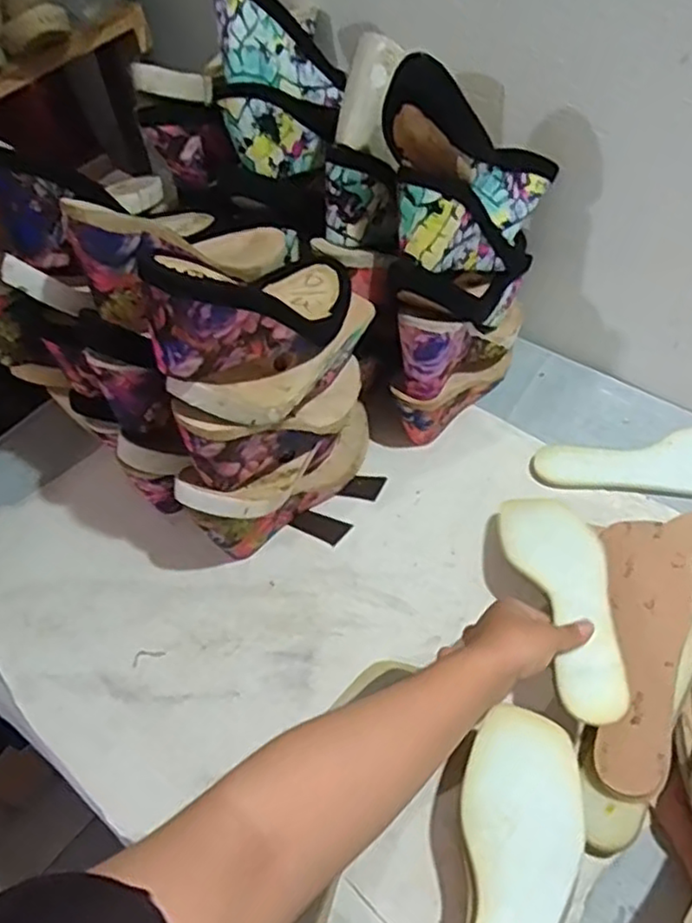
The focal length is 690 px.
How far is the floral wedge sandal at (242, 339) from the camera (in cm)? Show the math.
Opposite edges: (150, 315), (374, 315)
True span ≈ 18.4 cm
Apparent span = 374 - 150 = 224 px
Distance from the camera = focal length * true span / apparent span = 690 * 18.4 / 224 = 56.7 cm
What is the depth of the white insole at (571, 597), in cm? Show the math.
Opposite edges: (530, 499), (616, 722)
True span ≈ 20.1 cm
Apparent span = sqrt((616 - 530)^2 + (722 - 499)^2) = 239 px
Distance from the camera = focal length * true span / apparent span = 690 * 20.1 / 239 = 58.0 cm
